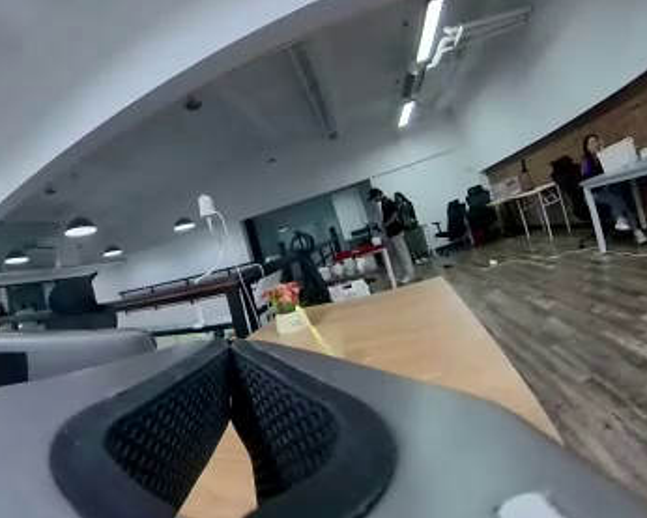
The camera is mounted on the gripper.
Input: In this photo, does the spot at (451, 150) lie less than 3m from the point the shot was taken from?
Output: no
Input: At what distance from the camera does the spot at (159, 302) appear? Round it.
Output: 1.4m
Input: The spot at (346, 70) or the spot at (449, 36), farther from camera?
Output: the spot at (346, 70)
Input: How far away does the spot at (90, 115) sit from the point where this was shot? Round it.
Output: 1.3m
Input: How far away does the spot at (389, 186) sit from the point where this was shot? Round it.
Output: 5.6m
